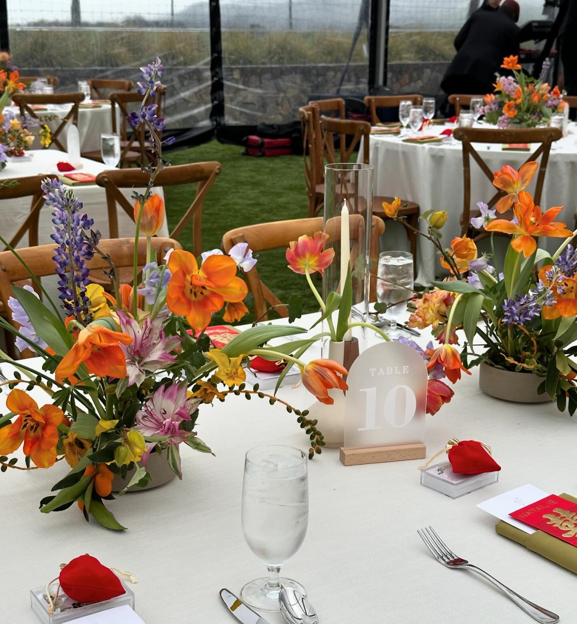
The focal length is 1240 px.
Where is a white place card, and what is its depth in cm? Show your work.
Position in the image: (513, 505)
Opposite edges: (479, 508), (549, 493)
Size in pixels = √((549 − 479)² + (508 − 493)²) = 72 px
Physical size ≈ 8.7 cm
Distance from the camera = focal length × physical size ÷ size in pixels = 1240 × 8.7 ÷ 72 = 149.8 cm
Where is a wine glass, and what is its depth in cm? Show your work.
Position in the image: (274, 517)
Opposite edges: (268, 609), (279, 446)
Size in pixels = √((279 − 268)² + (609 − 446)²) = 163 px
Physical size ≈ 16.7 cm
Distance from the camera = focal length × physical size ÷ size in pixels = 1240 × 16.7 ÷ 163 = 127.0 cm
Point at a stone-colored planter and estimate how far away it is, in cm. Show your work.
Position in the image: (511, 385)
Opposite edges: (479, 376), (550, 397)
Size in pixels = √((550 − 479)² + (397 − 376)²) = 74 px
Physical size ≈ 11.0 cm
Distance from the camera = focal length × physical size ÷ size in pixels = 1240 × 11.0 ÷ 74 = 184.3 cm
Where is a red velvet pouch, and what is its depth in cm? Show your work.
Position in the image: (89, 580)
Opposite edges: (60, 572), (124, 590)
Size in pixels = √((124 − 60)² + (590 − 572)²) = 66 px
Physical size ≈ 7.0 cm
Distance from the camera = focal length × physical size ÷ size in pixels = 1240 × 7.0 ÷ 66 = 131.5 cm
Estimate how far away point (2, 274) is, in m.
2.158
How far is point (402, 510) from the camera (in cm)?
152.0
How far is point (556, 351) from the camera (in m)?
1.768
